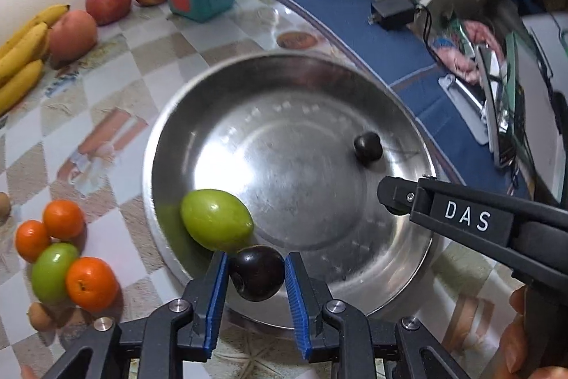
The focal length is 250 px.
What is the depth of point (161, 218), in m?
0.156
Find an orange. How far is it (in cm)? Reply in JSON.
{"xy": [93, 287], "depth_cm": 13.5}
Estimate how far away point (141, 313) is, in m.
0.159
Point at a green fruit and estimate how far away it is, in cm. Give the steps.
Pixel: (216, 218)
Opposite edges: (181, 202), (249, 236)
Span in pixels = sqrt((249 - 181)^2 + (236 - 202)^2) = 76 px
True span: about 5.0 cm
Depth = focal length * true span / span in pixels = 250 * 5.0 / 76 = 16.4 cm
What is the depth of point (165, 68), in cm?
23.4
